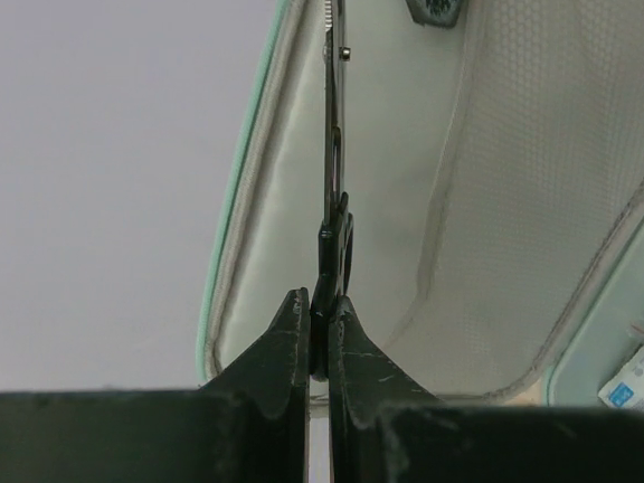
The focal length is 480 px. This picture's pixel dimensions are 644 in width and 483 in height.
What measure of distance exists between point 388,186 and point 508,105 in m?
0.062

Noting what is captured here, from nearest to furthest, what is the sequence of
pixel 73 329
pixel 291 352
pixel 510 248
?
1. pixel 291 352
2. pixel 510 248
3. pixel 73 329

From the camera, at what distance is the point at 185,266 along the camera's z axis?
39.7 cm

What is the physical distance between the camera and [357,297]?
9.14 inches

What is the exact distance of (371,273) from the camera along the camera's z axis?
8.93 inches

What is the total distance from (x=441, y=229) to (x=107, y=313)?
0.865ft

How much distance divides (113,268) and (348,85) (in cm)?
26.6

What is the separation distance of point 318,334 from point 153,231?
300 millimetres

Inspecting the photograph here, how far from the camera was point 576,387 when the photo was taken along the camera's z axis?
322mm

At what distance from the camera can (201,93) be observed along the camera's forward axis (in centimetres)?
42.4

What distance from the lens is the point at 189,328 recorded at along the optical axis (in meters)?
0.390

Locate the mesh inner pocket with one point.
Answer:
(565, 145)

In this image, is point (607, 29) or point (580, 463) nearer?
point (580, 463)

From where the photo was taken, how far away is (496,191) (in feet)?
0.747

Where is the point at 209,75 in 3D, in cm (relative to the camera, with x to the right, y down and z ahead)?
(-10.0, -14.8, 42.9)

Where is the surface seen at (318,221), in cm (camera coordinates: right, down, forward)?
(-0.2, -0.8, 20.3)

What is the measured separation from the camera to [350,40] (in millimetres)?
173

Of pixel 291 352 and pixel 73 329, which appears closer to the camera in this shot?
pixel 291 352
